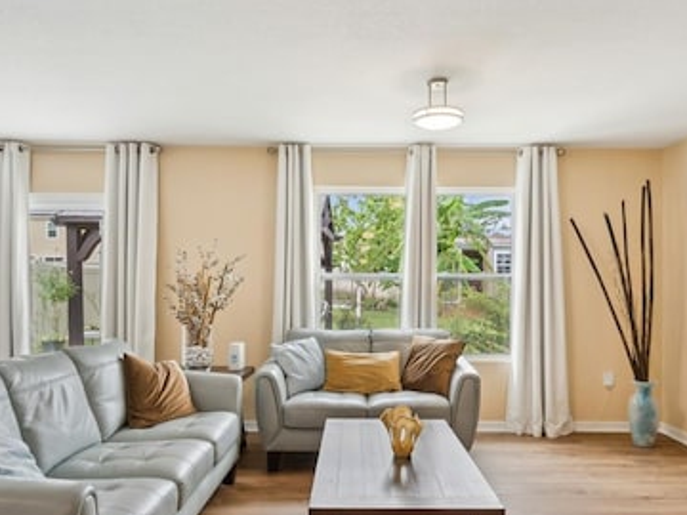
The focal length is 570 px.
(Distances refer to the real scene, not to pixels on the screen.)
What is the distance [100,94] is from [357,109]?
66.0 inches

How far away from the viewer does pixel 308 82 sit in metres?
3.48

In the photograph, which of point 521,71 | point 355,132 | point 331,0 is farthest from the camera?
point 355,132

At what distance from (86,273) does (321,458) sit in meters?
3.57

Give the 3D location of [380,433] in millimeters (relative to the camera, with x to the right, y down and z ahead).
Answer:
(198, 931, 2978)

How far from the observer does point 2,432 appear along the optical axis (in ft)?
7.08

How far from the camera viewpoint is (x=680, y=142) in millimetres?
4730

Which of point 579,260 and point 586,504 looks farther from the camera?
point 579,260

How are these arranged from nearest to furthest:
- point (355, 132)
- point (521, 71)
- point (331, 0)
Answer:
point (331, 0)
point (521, 71)
point (355, 132)

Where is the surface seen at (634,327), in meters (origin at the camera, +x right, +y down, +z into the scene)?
(2.40, 0.58, 4.65)

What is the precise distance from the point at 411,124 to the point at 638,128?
174 cm

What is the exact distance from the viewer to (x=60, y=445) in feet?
8.64

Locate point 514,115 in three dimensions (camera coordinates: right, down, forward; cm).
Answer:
(121, -100, 406)

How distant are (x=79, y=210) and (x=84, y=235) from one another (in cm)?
23

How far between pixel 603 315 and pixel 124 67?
4208 mm

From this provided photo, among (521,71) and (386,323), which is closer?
(521,71)

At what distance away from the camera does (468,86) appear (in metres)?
3.48

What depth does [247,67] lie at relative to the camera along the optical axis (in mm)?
3259

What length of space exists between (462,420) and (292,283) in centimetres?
185

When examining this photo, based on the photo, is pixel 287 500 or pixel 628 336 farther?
pixel 628 336

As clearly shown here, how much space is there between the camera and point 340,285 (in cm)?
519

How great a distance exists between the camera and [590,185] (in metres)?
5.02

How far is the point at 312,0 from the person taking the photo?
97.6 inches
